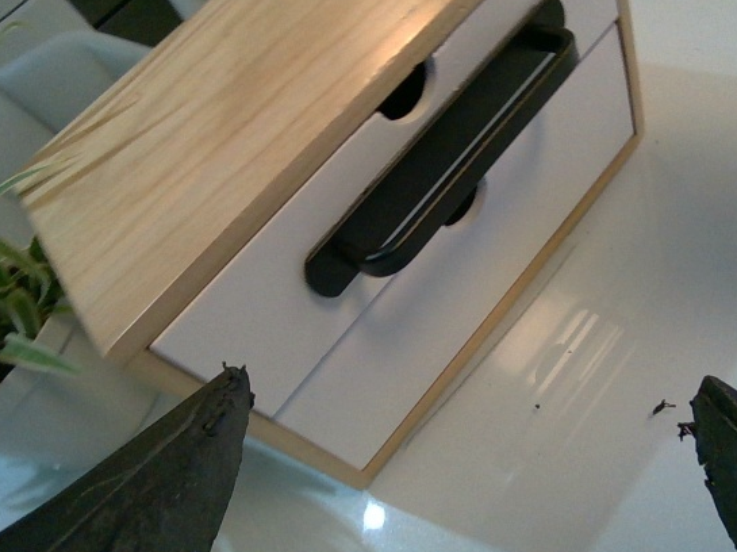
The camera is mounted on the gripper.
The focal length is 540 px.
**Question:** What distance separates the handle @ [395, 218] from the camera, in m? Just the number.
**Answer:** 0.241

